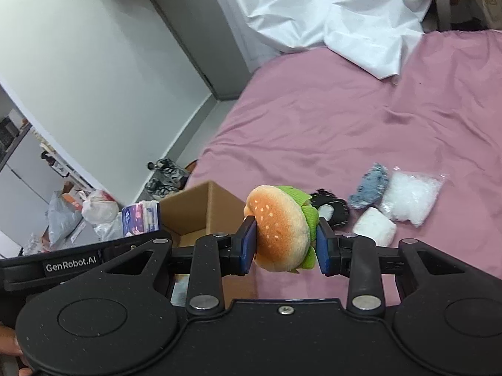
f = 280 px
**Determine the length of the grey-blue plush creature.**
2.5 inches

